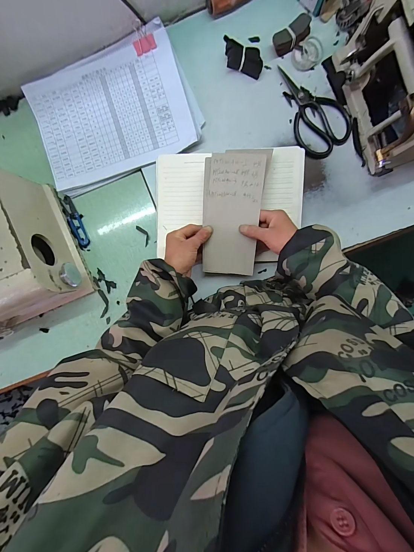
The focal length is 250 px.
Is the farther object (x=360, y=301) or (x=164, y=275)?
(x=164, y=275)

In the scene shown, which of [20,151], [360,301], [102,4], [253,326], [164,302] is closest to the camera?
[253,326]

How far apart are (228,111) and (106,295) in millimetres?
445

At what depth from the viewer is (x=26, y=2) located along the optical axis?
39.1 centimetres

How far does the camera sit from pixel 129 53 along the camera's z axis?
48.4 cm

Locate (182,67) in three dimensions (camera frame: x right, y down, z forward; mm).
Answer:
(-48, -402, 492)

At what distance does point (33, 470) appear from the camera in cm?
18.7

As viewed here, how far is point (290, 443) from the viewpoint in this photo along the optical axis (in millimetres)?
129

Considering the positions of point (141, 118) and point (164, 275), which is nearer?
point (164, 275)

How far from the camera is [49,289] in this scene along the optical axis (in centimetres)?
41.5

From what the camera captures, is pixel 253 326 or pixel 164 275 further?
pixel 164 275

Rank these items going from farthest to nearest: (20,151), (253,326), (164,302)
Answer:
(20,151), (164,302), (253,326)

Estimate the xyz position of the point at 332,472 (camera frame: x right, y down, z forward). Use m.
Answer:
(0.075, 0.118, 0.153)

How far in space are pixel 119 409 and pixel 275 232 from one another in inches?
13.07

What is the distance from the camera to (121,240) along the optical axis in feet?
1.745

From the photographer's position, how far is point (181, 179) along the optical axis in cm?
49.9

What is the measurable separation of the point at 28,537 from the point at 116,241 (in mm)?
454

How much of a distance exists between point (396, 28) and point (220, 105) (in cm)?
28.4

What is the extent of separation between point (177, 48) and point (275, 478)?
0.658 meters

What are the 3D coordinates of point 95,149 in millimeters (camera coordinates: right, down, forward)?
(-223, -253, 509)

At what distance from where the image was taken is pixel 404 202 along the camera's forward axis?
0.502 meters

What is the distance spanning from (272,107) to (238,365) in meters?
0.497

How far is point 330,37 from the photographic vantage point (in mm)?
489
